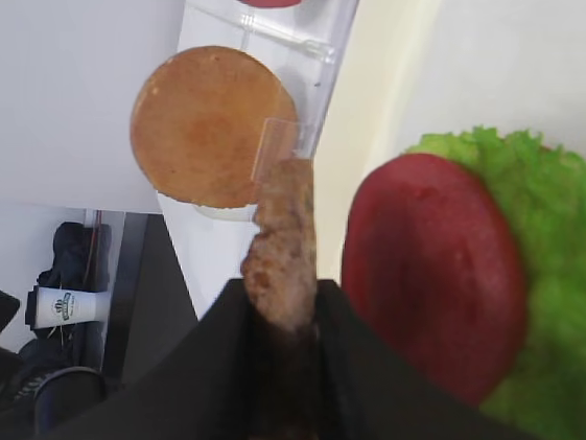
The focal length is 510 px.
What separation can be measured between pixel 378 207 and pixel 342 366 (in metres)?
0.105

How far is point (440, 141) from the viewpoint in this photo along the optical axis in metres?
0.164

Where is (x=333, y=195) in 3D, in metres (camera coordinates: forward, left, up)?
(0.250, -0.020, 0.012)

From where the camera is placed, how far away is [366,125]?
23.6 centimetres

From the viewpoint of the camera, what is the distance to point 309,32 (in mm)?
312

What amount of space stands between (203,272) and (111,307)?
514 millimetres

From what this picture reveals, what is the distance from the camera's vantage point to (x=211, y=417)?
0.212 feet

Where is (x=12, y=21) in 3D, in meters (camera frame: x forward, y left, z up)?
(0.653, 0.365, 0.258)

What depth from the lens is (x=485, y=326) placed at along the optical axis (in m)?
0.138

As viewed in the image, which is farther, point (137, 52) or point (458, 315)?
point (137, 52)

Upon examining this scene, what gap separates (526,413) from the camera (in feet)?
0.443

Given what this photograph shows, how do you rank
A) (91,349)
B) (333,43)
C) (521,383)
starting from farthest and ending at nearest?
(91,349), (333,43), (521,383)

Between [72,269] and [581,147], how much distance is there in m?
1.339

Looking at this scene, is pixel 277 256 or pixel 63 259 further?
pixel 63 259

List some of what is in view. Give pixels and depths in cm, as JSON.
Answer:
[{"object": "dark brown meat patty", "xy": [285, 227], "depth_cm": 11.2}, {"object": "frilly lettuce leaf", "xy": [565, 279], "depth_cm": 12.6}, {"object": "red tomato slice", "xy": [435, 279], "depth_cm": 15.4}]

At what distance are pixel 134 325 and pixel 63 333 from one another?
61.6 centimetres

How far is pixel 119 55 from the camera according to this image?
717 mm

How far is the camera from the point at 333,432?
0.084 metres
